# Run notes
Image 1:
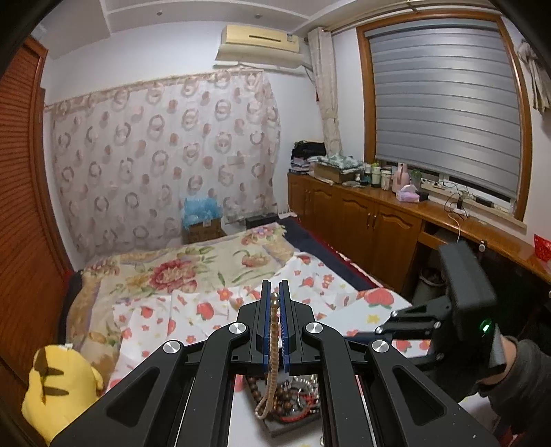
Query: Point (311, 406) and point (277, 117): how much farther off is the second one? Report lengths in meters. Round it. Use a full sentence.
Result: In this image, point (277, 117) is behind point (311, 406) by roughly 1.7 meters.
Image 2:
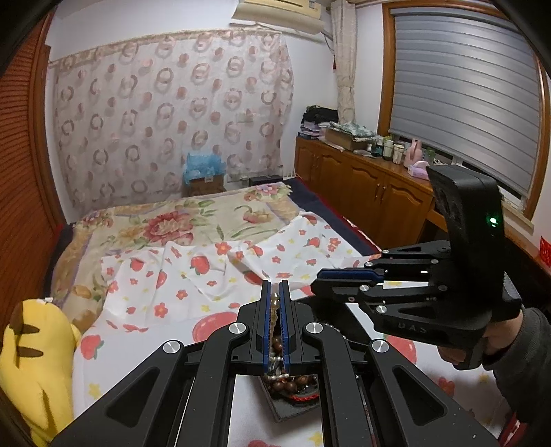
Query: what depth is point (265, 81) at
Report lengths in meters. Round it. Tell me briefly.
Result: In camera coordinates, point (265, 81) has a depth of 1.6 meters.
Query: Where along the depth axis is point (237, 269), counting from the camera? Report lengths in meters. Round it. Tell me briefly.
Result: The scene depth at point (237, 269) is 0.7 meters.
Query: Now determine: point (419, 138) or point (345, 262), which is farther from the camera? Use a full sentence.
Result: Of the two, point (419, 138) and point (345, 262), the farther is point (419, 138).
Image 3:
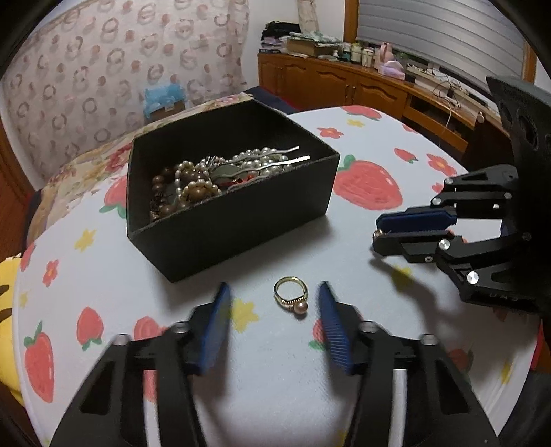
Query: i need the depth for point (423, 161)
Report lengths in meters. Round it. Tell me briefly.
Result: Looking through the camera, point (423, 161) is about 0.2 meters away.
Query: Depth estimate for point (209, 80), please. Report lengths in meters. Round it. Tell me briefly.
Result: Looking through the camera, point (209, 80) is about 1.5 meters away.
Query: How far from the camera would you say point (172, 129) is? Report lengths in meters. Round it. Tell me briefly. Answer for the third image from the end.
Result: The distance from the camera to point (172, 129) is 1.6 meters.
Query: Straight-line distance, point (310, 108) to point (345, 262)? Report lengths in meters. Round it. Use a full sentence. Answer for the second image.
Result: Taking depth into account, point (310, 108) and point (345, 262) are 1.8 meters apart.
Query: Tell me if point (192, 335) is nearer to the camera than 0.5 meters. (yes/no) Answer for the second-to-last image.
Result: yes
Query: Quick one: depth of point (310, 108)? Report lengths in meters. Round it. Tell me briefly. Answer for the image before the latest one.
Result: The distance between the lens and point (310, 108) is 1.9 meters.
